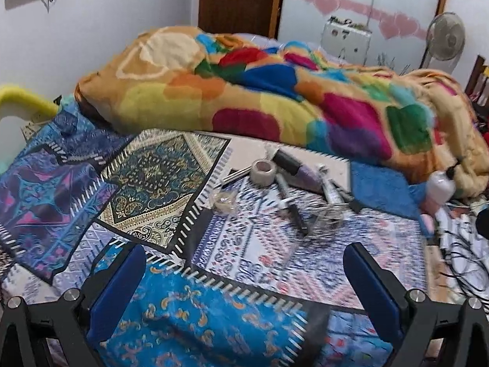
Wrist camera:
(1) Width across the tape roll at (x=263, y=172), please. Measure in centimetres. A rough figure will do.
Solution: 4 cm
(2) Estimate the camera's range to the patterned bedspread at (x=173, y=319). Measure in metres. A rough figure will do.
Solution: 0.21 m
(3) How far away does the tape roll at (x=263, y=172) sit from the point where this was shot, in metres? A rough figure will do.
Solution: 0.34 m
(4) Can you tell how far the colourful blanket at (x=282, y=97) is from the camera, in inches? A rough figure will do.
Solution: 20 in
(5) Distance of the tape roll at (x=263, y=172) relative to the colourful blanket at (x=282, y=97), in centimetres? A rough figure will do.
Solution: 24 cm
